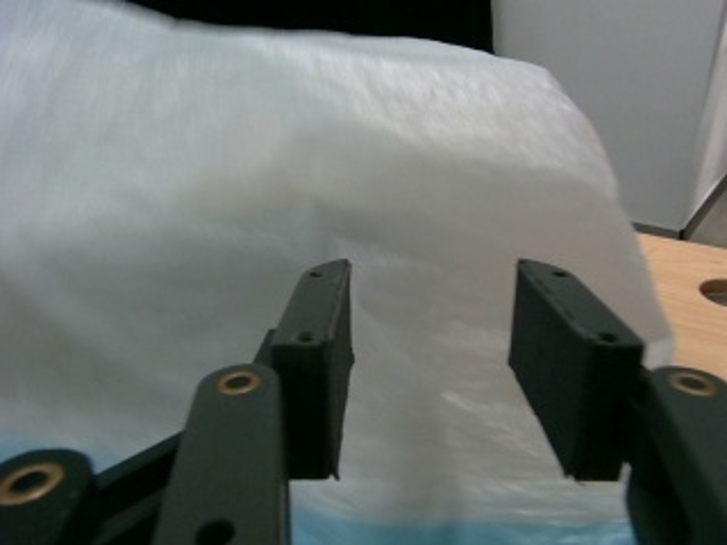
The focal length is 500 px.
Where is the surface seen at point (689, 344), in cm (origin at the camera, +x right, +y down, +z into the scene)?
(23.9, 5.3, 34.8)

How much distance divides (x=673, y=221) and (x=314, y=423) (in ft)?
6.346

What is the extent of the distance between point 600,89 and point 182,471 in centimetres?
188.4

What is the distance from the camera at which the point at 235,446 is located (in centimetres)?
5.6

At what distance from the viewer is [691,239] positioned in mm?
1693

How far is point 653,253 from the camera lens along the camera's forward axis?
0.471 m

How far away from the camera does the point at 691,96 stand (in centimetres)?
146.6

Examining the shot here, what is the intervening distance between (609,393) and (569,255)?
8.8 cm

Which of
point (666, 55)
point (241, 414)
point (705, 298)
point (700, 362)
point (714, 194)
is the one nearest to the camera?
point (241, 414)

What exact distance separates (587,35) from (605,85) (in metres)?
0.173

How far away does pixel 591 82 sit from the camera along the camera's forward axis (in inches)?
64.19

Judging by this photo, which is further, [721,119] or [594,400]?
[721,119]

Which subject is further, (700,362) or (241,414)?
(700,362)

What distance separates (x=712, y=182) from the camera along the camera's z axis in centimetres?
180.4

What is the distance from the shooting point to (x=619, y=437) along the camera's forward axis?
71 mm

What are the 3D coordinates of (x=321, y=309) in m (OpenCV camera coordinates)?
(-0.007, 0.006, 0.081)

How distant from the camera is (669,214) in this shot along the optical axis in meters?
1.655

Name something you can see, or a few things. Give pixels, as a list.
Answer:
- bag [251,194]
